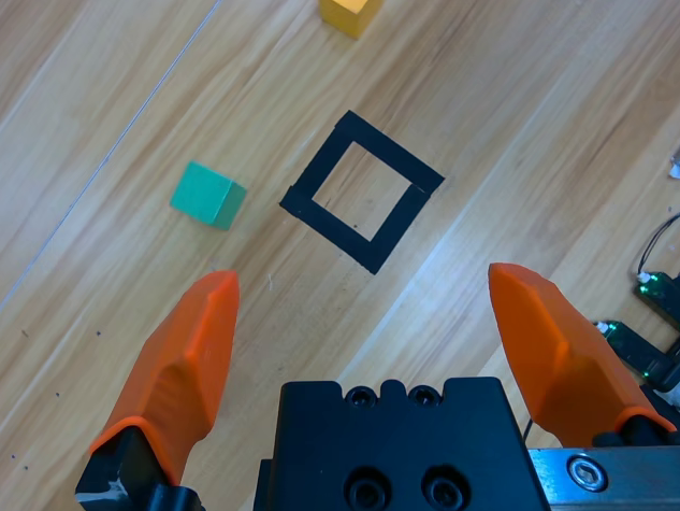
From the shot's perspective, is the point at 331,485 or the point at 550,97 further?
the point at 550,97

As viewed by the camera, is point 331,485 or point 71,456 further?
point 71,456

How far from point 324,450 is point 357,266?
29.6 cm

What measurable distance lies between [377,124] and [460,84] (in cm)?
7.8

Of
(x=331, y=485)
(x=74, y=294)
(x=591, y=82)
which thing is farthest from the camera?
(x=74, y=294)

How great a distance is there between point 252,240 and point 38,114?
0.773ft

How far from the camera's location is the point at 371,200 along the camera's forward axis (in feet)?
1.194

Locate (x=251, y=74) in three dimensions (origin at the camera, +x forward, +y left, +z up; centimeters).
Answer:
(37.4, 7.8, 16.0)

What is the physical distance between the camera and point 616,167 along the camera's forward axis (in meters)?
0.352

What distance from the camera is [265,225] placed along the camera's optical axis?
0.369 m

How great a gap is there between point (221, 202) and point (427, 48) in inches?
8.65

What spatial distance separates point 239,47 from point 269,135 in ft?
0.277

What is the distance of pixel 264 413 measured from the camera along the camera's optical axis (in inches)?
14.30

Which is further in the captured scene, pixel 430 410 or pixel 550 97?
pixel 550 97

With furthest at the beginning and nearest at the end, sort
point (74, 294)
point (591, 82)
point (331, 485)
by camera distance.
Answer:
1. point (74, 294)
2. point (591, 82)
3. point (331, 485)

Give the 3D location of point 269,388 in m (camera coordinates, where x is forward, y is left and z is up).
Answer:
(0.364, 0.061, -0.115)

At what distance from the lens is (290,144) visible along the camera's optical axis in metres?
0.370

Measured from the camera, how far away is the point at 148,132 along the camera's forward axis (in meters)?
0.379

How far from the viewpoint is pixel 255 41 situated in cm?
37.5

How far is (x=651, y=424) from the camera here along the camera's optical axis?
0.257 ft

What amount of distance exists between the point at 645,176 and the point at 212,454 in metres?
0.437

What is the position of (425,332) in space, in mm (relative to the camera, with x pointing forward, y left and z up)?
(357, -72, -65)

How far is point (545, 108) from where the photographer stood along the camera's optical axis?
1.173ft
